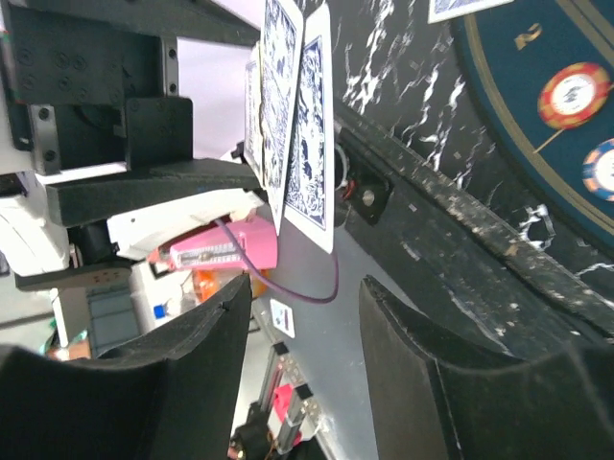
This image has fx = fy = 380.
**Do you think the spot at pixel (537, 262) or the spot at pixel (63, 155) is closer to the camera?**
spot at pixel (63, 155)

**Under 0.4 meters from the camera, the spot at pixel (191, 174)? Reply YES or NO.**
YES

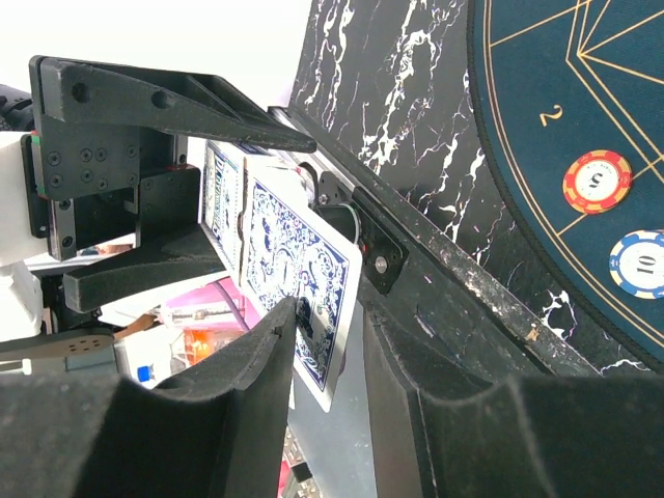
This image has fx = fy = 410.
**Do you think the spot at pixel (259, 225) or the spot at pixel (458, 234) is closer to the camera?**
spot at pixel (259, 225)

**Under 0.8 meters from the camera, the spot at pixel (548, 330)? Reply YES or NO.**
YES

